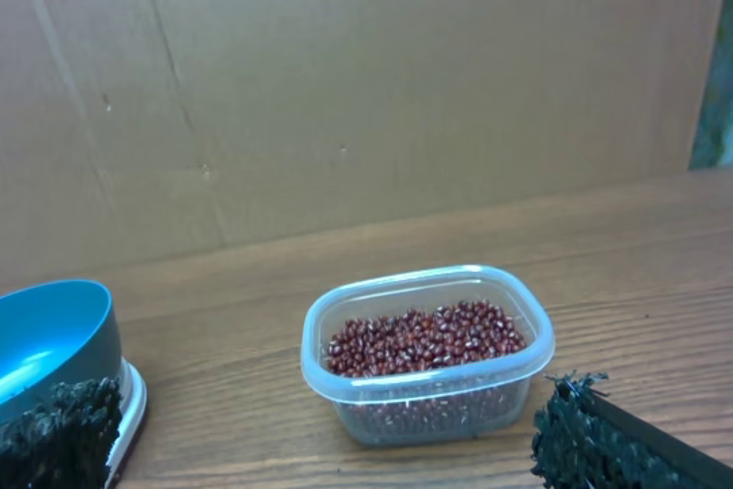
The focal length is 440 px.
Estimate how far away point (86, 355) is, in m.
0.289
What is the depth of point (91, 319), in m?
0.377
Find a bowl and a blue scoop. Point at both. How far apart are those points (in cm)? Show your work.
Bowl: pixel (449, 402), depth ≈ 26.3 cm
Blue scoop: pixel (33, 340), depth ≈ 38.3 cm
Gap in the image plane ≈ 33.4 cm
Depth gap = 38.3 - 26.3 = 12.0 cm
Total distance = √(gap in the image plane² + depth gap²) = √(33.4² + 12.0²) = 35.5 cm
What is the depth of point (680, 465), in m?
0.062
